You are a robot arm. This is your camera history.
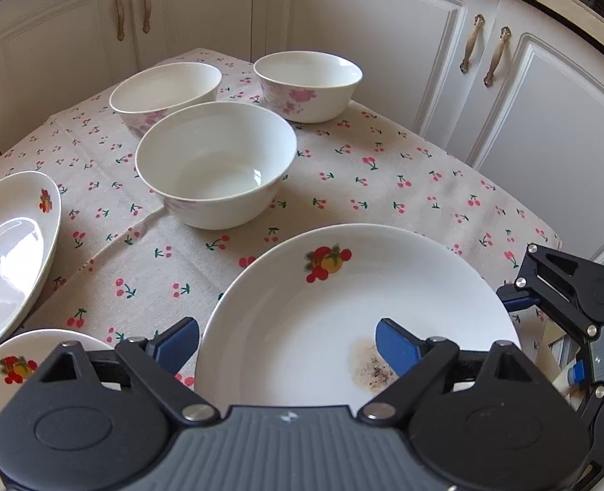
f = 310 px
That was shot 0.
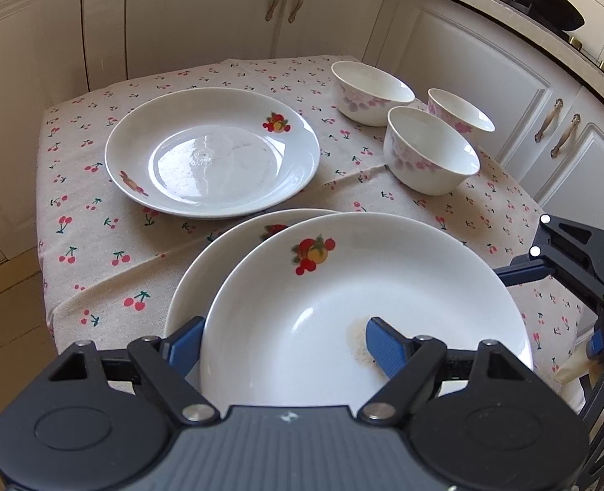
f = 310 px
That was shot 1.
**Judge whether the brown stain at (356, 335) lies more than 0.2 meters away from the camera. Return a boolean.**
false

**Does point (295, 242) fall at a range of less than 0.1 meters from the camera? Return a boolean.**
false

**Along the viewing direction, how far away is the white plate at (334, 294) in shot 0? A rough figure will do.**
0.18 meters

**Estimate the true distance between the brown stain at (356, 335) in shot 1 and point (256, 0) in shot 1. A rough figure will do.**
0.73 meters

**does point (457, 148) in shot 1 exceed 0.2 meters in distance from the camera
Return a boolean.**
true

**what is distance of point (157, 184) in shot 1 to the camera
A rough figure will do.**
0.23 meters

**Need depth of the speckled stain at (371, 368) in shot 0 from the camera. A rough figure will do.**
0.16 meters

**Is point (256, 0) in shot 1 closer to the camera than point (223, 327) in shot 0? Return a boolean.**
false

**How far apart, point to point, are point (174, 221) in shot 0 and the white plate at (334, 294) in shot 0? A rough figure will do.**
0.13 meters

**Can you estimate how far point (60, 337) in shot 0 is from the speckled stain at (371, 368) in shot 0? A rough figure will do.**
0.17 meters

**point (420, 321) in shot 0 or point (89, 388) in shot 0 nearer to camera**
point (89, 388) in shot 0

